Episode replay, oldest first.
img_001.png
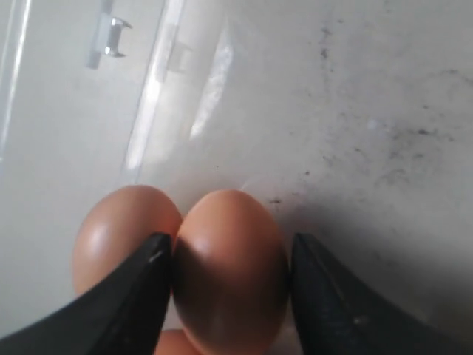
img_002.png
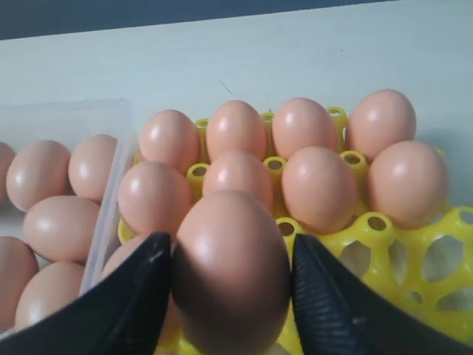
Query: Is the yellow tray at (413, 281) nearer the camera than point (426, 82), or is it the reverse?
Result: The yellow tray at (413, 281) is in front.
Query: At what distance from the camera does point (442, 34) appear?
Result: I'd estimate 377mm.
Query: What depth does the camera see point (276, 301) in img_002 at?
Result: Close to 78mm.
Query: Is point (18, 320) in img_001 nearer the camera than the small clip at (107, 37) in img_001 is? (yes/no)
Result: No
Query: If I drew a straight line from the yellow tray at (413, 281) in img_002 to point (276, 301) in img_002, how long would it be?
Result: About 155mm, straight-line.
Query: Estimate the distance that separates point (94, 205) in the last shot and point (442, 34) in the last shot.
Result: roughly 370mm
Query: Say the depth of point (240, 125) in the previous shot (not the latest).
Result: Roughly 150mm.
